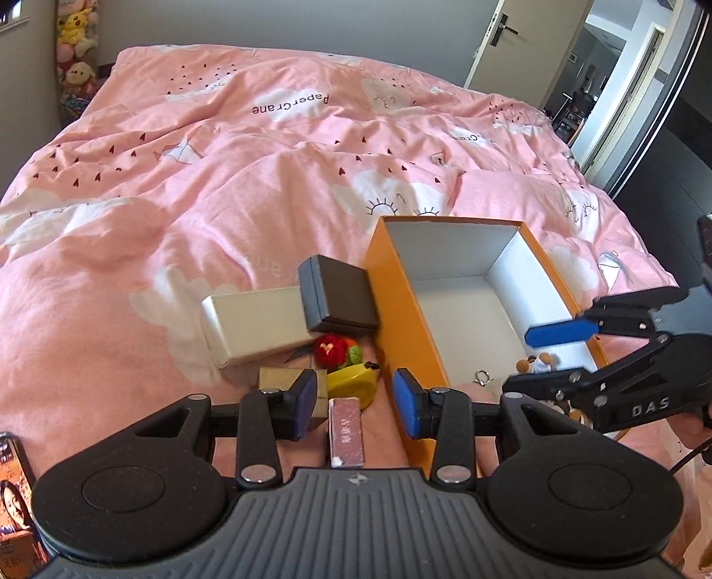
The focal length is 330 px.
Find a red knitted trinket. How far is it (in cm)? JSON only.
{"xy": [332, 350], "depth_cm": 32.1}
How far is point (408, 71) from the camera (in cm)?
103.6
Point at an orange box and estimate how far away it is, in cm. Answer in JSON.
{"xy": [403, 321], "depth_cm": 30.5}
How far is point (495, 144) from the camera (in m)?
0.86
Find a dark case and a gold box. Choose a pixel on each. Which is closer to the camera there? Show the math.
Dark case: at (336, 296), depth ≈ 32.6 cm
Gold box: at (281, 379), depth ≈ 26.2 cm
Comparison: 26.2 < 32.6
Closer: gold box
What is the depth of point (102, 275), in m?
0.23
